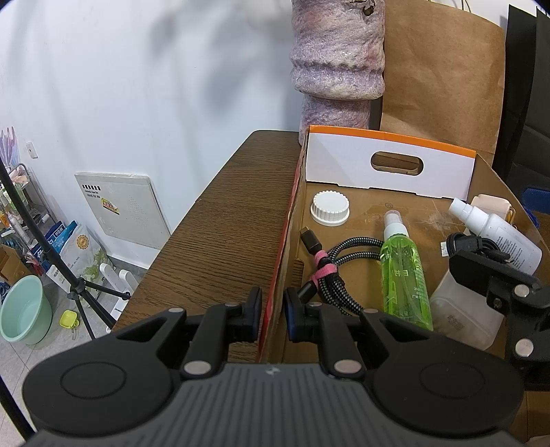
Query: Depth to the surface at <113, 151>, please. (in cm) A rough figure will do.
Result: The depth is 61 centimetres.
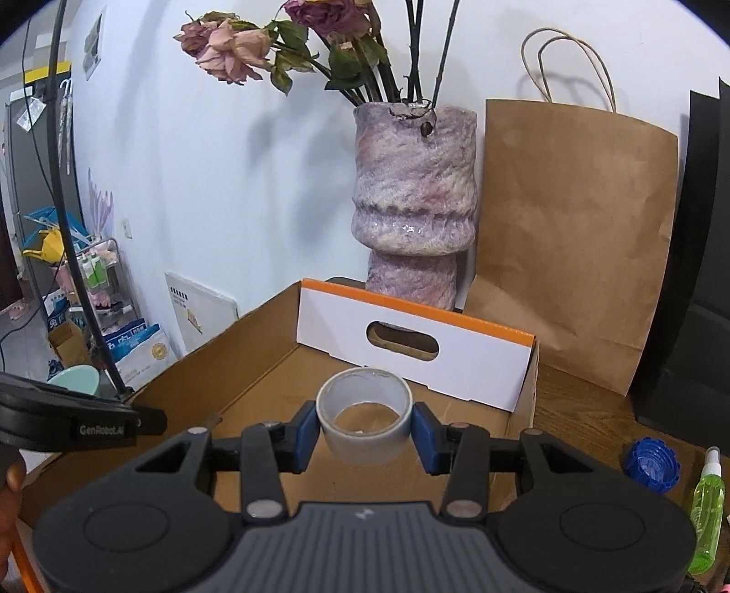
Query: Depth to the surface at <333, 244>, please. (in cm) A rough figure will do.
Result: The depth is 53 centimetres.
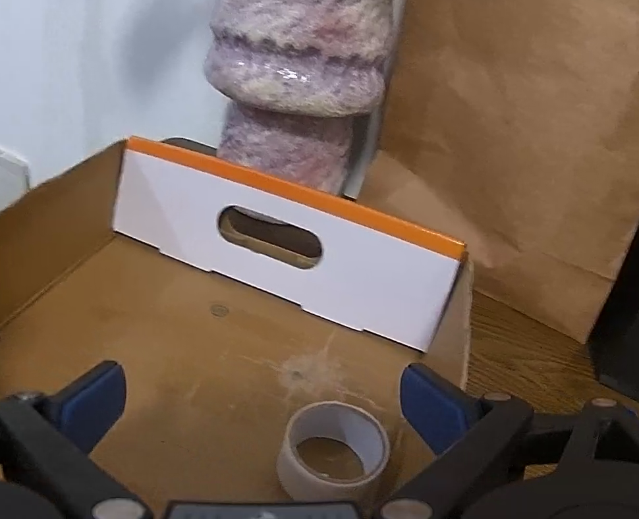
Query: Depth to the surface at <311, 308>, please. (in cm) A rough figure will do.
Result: The depth is 30 centimetres.
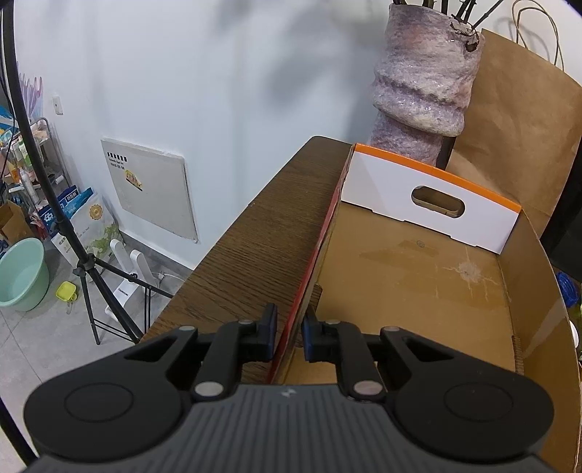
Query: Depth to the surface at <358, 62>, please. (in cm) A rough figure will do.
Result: The depth is 35 centimetres.
